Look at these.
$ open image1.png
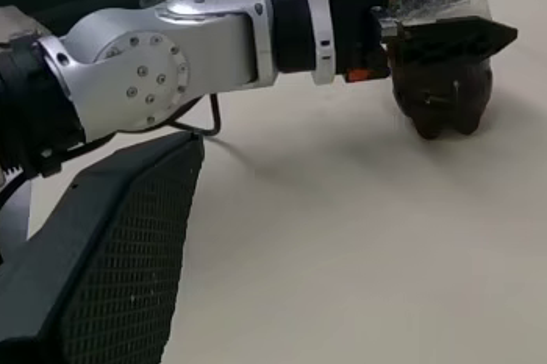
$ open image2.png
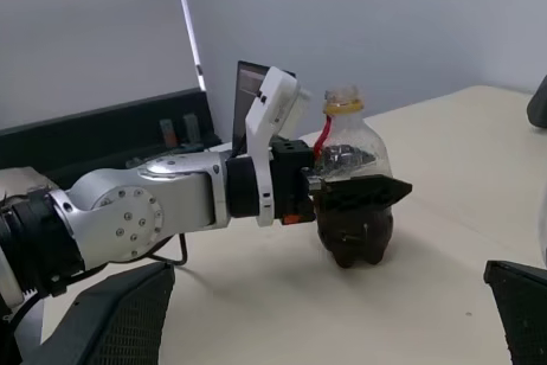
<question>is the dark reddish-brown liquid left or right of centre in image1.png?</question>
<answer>right</answer>
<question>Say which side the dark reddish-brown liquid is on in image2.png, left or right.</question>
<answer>right</answer>
